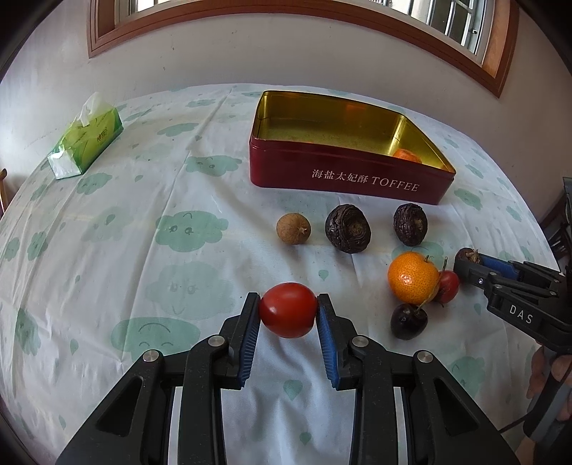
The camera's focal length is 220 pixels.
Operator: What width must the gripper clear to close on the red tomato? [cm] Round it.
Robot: 3
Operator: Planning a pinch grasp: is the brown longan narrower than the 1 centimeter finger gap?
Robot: nope
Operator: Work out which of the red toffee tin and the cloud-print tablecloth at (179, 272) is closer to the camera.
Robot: cloud-print tablecloth
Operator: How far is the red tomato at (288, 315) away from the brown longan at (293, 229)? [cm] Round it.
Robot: 7
